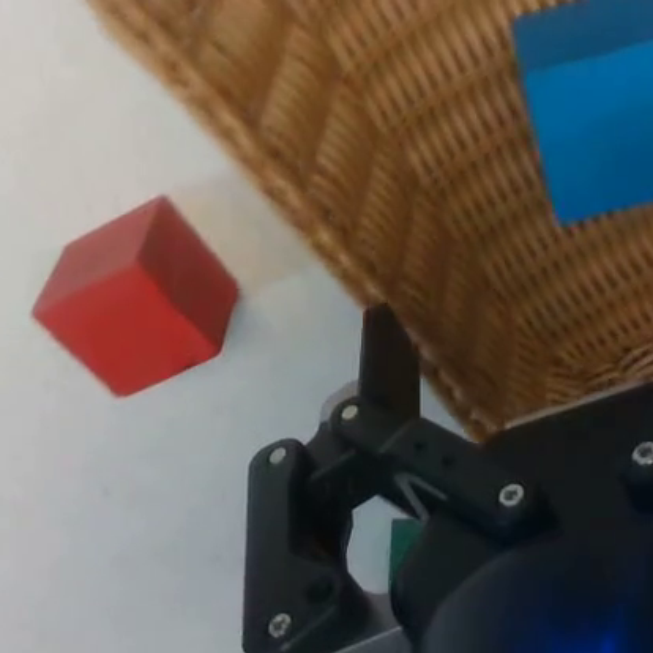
[request] i need the depth for the block at (139, 298)
Reply in plain English.
[reply] 34.9 cm, roughly.
[request] Check whether the block at (139, 298) measures more than 3 cm from side to side. Write 1 for yes and 0 for no.
[reply] 1
[request] How far from the camera would you say the blue cube at (612, 67) is? Reply in plain English.
[reply] Depth: 26.0 cm.
